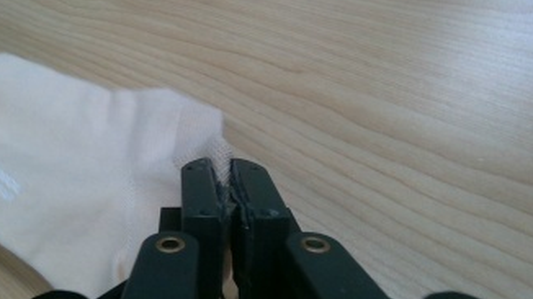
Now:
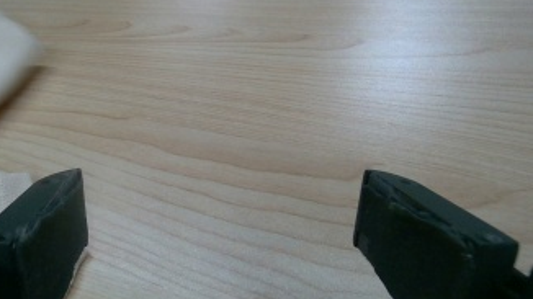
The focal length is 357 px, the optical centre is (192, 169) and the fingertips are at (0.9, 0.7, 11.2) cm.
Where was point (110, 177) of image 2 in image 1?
[282, 137]
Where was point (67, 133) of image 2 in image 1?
[230, 76]
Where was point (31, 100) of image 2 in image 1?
[186, 30]
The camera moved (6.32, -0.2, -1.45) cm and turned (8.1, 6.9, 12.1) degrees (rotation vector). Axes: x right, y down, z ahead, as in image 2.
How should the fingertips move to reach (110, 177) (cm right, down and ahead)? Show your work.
Same point in image 1: (282, 137)
Lens distortion: small
Corrected for the turn = (282, 137) rotated by (-8.1, -6.9, -12.1) degrees = (234, 174)
Disparity in x = 234 - 110 = 124 px
Pixels from centre = 234 - 192 = 42 px
Depth = (focal length × move right - pixels from centre × move ahead) / disparity = (357 × 6.32 - 42 × (-1.45)) / 124 = (2256.24 - (-60.9)) / 124 = 2317.14 / 124 = 18.7 cm
Right of the camera = (x - centre x) × depth / focal length = (110 - 192) × 18.7 / 357 = -4.3 cm
Down from the camera = (y - centre y) × depth / focal length = (177 - 169) × 18.7 / 357 = 0.4 cm
From the fingertips = (right, down, depth) - fingertips = (-4.3, 0.4, 18.7) - (0.9, 0.7, 11.2) = (-5.2, -0.3, 7.5) cm
Would closing now pinch that exact spot? no
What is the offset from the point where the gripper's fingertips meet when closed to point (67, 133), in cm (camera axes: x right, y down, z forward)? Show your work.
Same point in image 1: (230, 76)
Lens distortion: small
Corrected for the turn = (230, 76) rotated by (-8.1, -6.9, -12.1) degrees = (172, 127)
Disparity in x = 172 - 67 = 105 px
Pixels from centre = 172 - 192 = -20 px
Depth = (focal length × move right - pixels from centre × move ahead) / disparity = (357 × 6.32 - (-20) × (-1.45)) / 105 = (2256.24 - 29) / 105 = 2227.24 / 105 = 21.2 cm
Right of the camera = (x - centre x) × depth / focal length = (67 - 192) × 21.2 / 357 = -7.4 cm
Down from the camera = (y - centre y) × depth / focal length = (133 - 169) × 21.2 / 357 = -2.1 cm
From the fingertips = (right, down, depth) - fingertips = (-7.4, -2.1, 21.2) - (0.9, 0.7, 11.2) = (-8.3, -2.8, 10.0) cm
Would closing now pinch that exact spot? no
